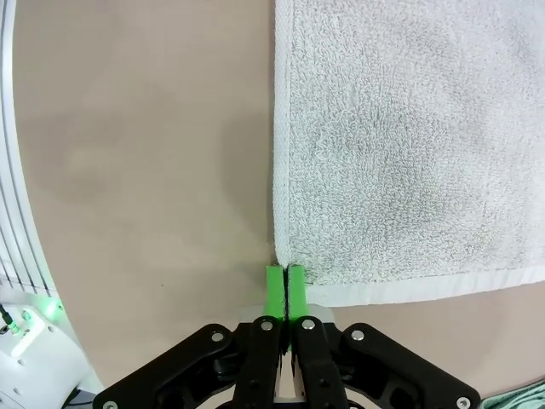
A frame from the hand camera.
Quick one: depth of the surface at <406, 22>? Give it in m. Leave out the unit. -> 0.107
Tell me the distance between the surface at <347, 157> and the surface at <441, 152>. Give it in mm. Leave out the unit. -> 48
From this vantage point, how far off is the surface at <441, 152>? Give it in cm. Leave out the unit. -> 13.0
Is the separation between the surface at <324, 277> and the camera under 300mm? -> yes
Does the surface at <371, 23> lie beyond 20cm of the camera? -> no
